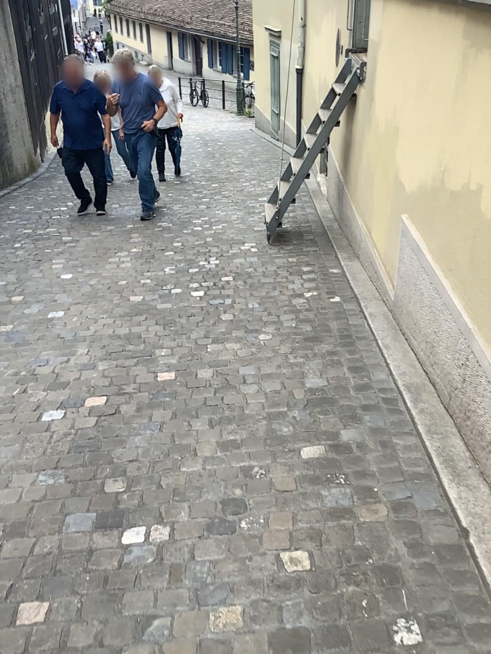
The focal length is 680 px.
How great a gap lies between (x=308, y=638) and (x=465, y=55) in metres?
2.07

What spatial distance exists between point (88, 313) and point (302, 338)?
1.44 meters

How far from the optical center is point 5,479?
2.60m

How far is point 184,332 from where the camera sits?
3.91 metres

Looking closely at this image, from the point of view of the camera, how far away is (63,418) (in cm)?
303

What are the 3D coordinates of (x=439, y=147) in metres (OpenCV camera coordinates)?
(0.82, -0.76, 2.88)

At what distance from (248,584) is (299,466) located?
2.10 feet

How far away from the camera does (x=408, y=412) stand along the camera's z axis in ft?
9.39

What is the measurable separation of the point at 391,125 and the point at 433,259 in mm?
1294

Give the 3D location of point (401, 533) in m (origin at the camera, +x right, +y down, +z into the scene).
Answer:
(0.50, 0.66, 2.15)

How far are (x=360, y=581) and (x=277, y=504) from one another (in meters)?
0.46

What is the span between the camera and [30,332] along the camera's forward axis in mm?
4054

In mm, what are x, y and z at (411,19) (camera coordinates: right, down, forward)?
(822, -1525, 3405)

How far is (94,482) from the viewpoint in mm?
2543

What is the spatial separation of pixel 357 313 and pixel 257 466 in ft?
5.72

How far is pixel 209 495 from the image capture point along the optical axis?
2.43m

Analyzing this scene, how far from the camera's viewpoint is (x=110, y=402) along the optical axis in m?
3.15

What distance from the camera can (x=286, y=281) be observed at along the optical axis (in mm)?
4759
